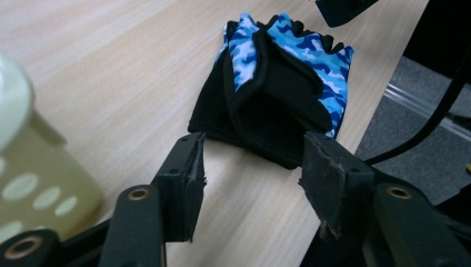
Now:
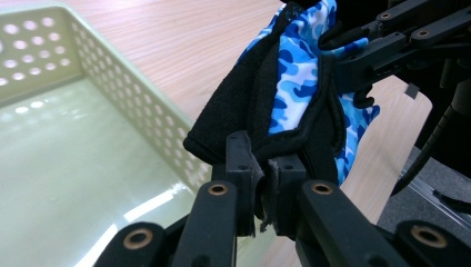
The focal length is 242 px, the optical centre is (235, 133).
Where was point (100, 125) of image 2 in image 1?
out of view
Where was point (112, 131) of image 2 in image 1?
out of view
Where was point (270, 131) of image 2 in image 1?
moved
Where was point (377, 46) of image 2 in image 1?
moved
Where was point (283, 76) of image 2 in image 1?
moved
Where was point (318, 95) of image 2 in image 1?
moved
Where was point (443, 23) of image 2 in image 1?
out of view
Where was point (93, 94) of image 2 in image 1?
out of view
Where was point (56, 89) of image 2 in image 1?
out of view
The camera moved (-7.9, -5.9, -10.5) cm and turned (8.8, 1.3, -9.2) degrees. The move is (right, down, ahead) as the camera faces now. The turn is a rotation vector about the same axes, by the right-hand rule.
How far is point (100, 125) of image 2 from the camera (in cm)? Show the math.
Match in image 1: out of view, so can't triangulate
Depth ≈ 26.0 cm
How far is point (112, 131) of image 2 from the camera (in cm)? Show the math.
Match in image 1: out of view, so can't triangulate
Depth ≈ 25.9 cm
